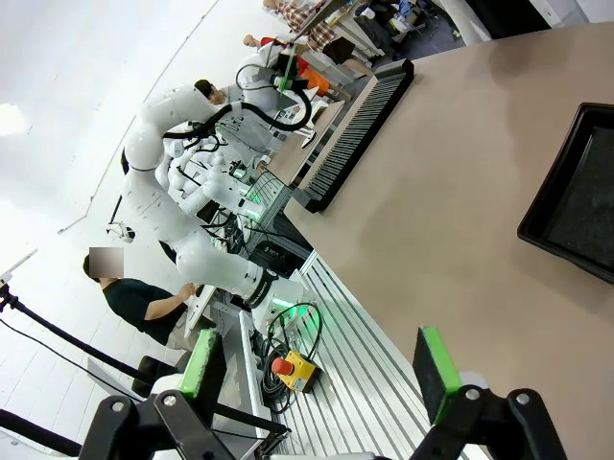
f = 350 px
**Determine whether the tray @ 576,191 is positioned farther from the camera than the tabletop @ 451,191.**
no

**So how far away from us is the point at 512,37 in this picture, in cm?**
approx. 51.8 centimetres

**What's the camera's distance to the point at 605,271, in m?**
approx. 0.210 metres

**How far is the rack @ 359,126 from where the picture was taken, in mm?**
approx. 918 millimetres

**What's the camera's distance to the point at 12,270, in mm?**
approx. 2699 millimetres

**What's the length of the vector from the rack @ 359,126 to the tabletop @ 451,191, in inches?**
approx. 19.3 inches

